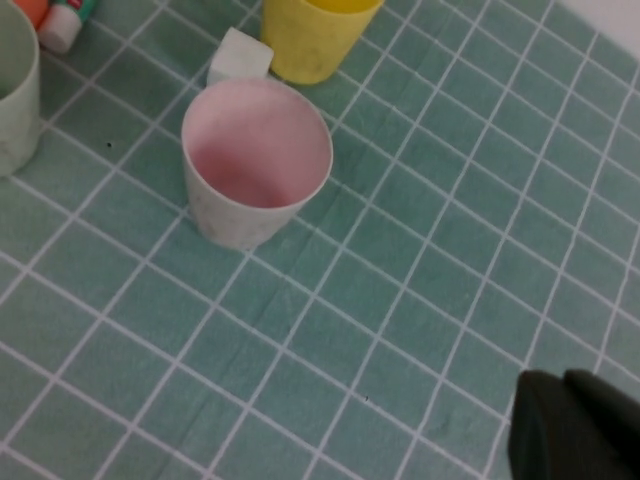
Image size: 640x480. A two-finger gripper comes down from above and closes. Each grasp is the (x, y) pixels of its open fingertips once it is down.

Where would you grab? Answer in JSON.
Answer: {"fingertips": [[173, 130], [322, 198]]}

